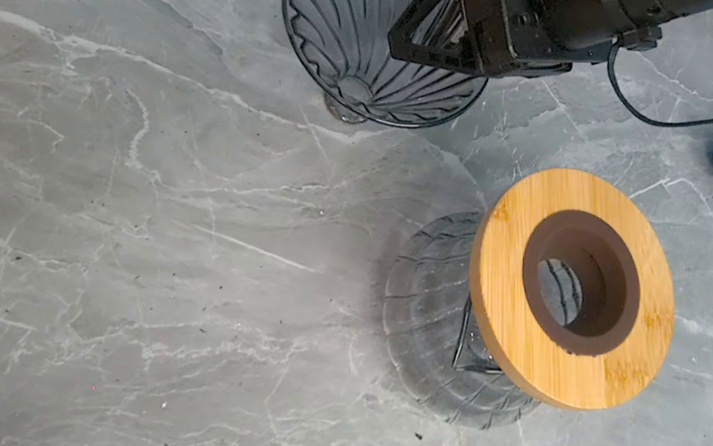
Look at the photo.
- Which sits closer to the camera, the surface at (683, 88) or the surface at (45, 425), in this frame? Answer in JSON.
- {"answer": "surface at (45, 425)"}
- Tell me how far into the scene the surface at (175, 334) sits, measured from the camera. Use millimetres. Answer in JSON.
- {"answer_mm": 325}
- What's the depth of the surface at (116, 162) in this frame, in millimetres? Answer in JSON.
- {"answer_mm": 340}
